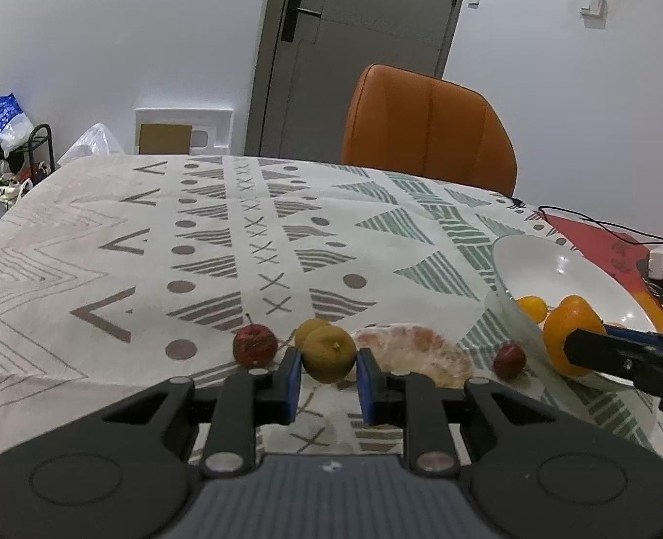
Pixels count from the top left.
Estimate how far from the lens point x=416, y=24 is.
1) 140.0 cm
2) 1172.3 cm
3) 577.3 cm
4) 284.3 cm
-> 1
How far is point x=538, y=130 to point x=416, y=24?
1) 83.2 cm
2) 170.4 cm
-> 1
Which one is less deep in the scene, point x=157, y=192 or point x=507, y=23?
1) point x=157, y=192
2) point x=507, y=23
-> 1
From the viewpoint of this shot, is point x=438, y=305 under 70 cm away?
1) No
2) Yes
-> 2
